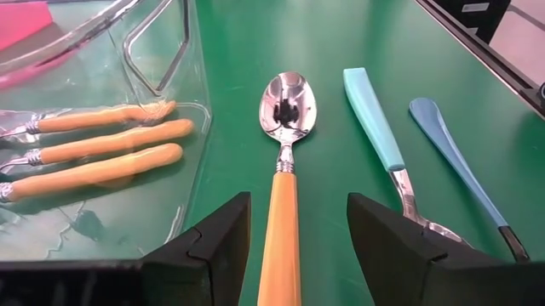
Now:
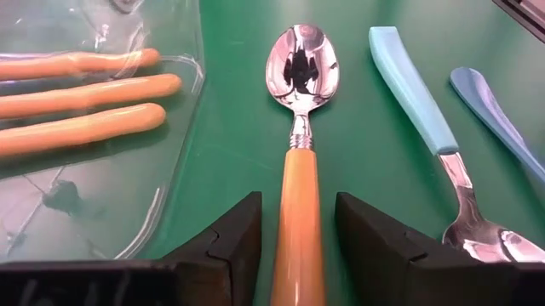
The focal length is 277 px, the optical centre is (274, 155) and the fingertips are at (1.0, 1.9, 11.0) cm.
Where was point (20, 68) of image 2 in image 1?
[75, 120]
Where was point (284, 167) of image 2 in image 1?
[272, 188]
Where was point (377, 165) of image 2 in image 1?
[345, 182]
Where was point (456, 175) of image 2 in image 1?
[403, 186]
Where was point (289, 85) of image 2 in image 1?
[277, 122]
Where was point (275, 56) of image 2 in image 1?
[265, 100]
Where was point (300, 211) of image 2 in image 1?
[279, 219]
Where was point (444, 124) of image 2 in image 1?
[395, 147]
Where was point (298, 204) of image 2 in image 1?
[280, 217]
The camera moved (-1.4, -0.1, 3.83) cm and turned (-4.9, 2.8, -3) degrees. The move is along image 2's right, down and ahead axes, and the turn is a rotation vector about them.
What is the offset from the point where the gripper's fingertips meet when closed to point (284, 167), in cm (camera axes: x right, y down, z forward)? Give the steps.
In image 1: (272, 188)
Lens distortion: small
Corrected for the turn = (272, 188) rotated by (4.9, -2.8, 3) degrees = (257, 164)
Shift in x = 257 - 284 = -27 px
Pixels from centre = 257 - 274 = -17 px
Depth = (focal length * move right - pixels from centre * move ahead) / shift = (277 * (-1.4) - (-17) * 3.83) / (-27) = (-387.8 - (-65.11)) / (-27) = -322.69 / (-27) = 12.0 cm
Right of the camera = (x - centre x) * depth / focal length = (284 - 274) * 12.0 / 277 = 0.4 cm
Down from the camera = (y - centre y) * depth / focal length = (167 - 155) * 12.0 / 277 = 0.5 cm
From the fingertips = (right, down, depth) - fingertips = (0.4, 0.5, 12.0) - (1.0, 1.9, 11.0) = (-0.6, -1.4, 1.0) cm
Between the fingers? maybe
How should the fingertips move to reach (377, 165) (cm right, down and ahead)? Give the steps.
In image 1: (345, 182)
Lens distortion: small
Corrected for the turn = (345, 182) rotated by (4.9, -2.8, 3) degrees = (330, 161)
Shift in x = 330 - 377 = -47 px
Pixels from centre = 330 - 274 = 56 px
Depth = (focal length * move right - pixels from centre * move ahead) / shift = (277 * (-1.4) - 56 * 3.83) / (-47) = (-387.8 - 214.48) / (-47) = -602.28 / (-47) = 12.8 cm
Right of the camera = (x - centre x) * depth / focal length = (377 - 274) * 12.8 / 277 = 4.8 cm
Down from the camera = (y - centre y) * depth / focal length = (165 - 155) * 12.8 / 277 = 0.5 cm
From the fingertips = (right, down, depth) - fingertips = (4.8, 0.5, 12.8) - (1.0, 1.9, 11.0) = (3.8, -1.4, 1.8) cm
Between the fingers? no
